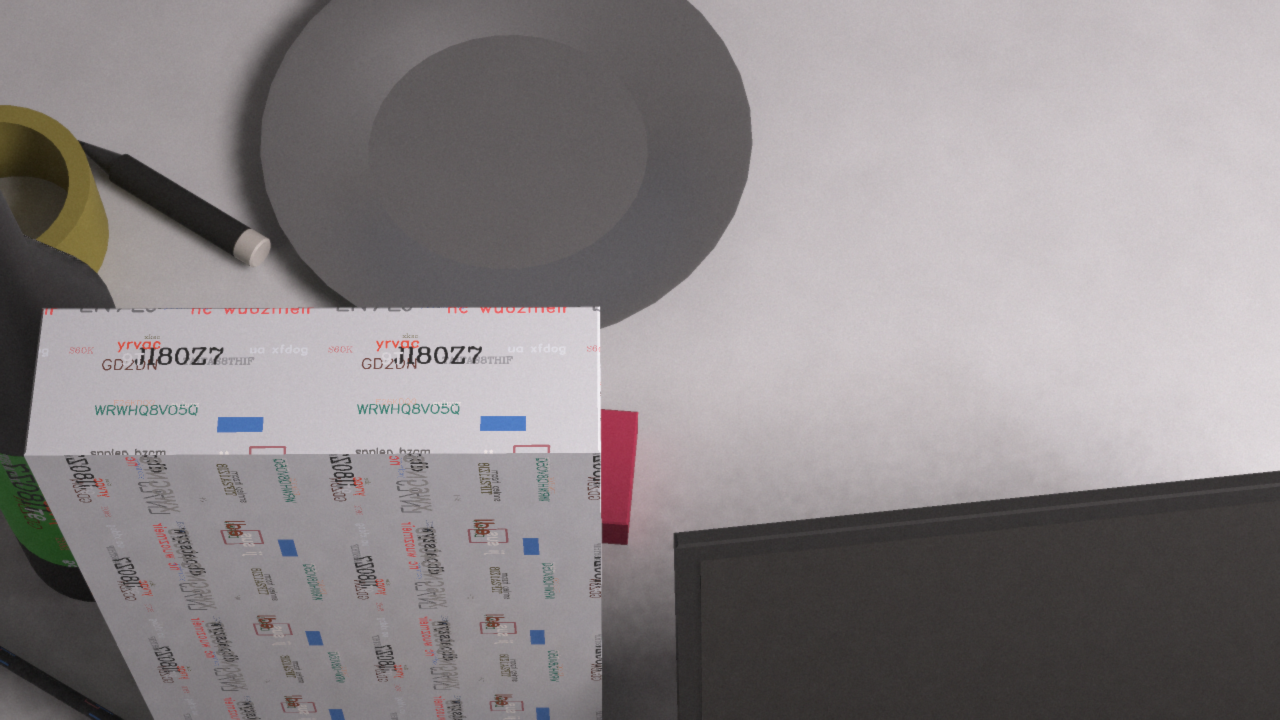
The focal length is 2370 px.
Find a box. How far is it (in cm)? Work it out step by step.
Pixel: (333, 505)
Edges: (52, 513), (600, 513)
Apparent size = 600 − 52 = 548 px
True size ≈ 18.6 cm
Depth = focal length × true size / apparent size = 2370 × 18.6 / 548 = 80.4 cm
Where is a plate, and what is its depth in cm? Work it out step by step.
Pixel: (506, 151)
Edges: (262, 164), (749, 164)
Apparent size = 749 − 262 = 487 px
True size ≈ 23.9 cm
Depth = focal length × true size / apparent size = 2370 × 23.9 / 487 = 116.3 cm
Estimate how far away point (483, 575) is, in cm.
85.6
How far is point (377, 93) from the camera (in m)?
1.20
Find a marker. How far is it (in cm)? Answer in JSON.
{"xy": [181, 205], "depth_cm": 115.5}
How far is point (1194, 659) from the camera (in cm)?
95.6
